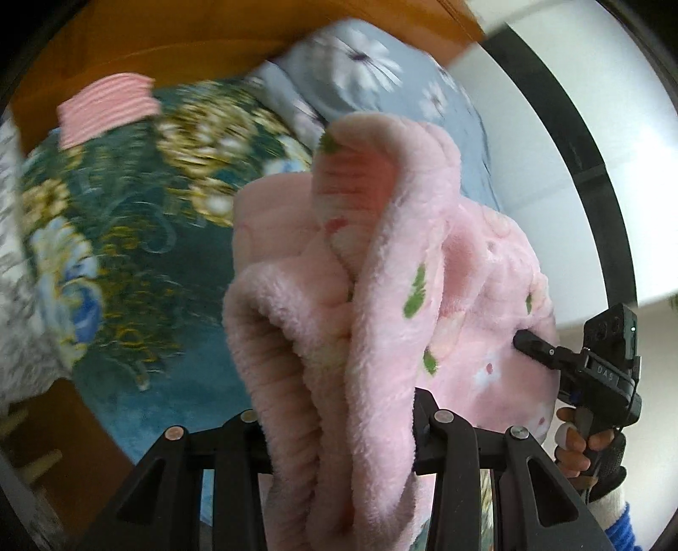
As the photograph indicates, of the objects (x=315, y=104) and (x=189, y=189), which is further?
(x=315, y=104)

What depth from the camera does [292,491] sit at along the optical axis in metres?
0.066

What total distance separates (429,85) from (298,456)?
0.915 meters

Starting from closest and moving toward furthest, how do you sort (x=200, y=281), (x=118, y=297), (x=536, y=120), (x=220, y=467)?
(x=220, y=467) → (x=118, y=297) → (x=200, y=281) → (x=536, y=120)

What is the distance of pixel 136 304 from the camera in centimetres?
30.5

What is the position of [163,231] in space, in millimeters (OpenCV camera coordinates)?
(-304, -113, 354)

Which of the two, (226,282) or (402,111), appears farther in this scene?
(402,111)

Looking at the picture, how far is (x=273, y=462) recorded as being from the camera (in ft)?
0.215

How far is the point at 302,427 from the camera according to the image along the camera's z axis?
2.67 inches

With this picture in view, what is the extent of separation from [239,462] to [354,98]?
25.70 inches

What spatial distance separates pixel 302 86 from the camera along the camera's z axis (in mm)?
483

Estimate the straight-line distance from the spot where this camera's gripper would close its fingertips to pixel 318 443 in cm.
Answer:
6.2

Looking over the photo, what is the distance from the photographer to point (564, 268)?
103.3cm

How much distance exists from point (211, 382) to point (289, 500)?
1.135 ft

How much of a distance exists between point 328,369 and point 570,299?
5.358 feet

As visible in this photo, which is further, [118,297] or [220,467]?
[118,297]

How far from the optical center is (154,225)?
0.344 metres

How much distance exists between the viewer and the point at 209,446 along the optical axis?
64 millimetres

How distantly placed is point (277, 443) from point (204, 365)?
13.87 inches

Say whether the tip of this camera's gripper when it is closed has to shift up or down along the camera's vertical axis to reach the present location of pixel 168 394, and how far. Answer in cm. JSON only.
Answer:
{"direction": "down", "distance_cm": 10.7}

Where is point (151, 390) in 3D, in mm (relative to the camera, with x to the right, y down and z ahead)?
(-282, 134, 289)

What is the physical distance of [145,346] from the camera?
30.2 centimetres

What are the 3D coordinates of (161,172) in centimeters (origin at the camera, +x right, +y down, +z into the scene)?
(-34.2, -23.5, 35.9)

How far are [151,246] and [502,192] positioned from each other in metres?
1.441

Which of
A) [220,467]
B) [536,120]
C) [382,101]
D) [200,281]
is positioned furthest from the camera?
[536,120]

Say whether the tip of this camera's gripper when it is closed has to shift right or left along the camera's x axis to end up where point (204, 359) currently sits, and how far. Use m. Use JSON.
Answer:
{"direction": "left", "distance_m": 0.215}

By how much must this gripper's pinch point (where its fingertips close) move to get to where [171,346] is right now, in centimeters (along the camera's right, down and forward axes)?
(-26.0, 3.7, 19.7)
